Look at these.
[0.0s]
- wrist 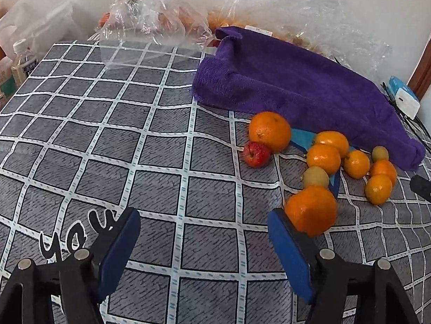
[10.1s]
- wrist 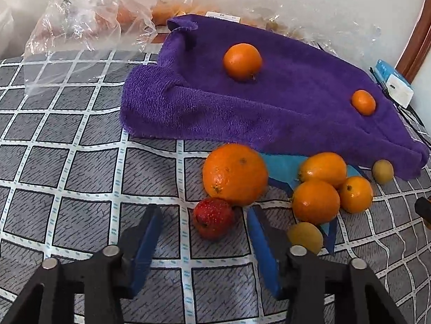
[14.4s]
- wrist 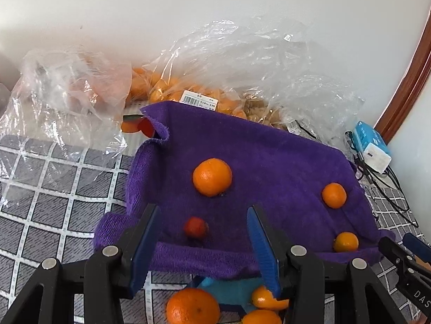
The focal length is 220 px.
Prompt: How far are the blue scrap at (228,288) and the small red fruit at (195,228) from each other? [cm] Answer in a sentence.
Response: They're about 6.6 centimeters apart.

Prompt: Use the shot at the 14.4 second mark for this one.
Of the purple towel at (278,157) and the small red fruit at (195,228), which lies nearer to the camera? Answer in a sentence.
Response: The small red fruit sits closer.

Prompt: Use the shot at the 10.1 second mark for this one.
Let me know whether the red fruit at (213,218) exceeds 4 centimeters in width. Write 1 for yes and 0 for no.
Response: 0

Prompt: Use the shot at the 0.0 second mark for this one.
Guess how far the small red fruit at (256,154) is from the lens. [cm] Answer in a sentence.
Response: The camera is 17.5 centimeters from the small red fruit at (256,154).

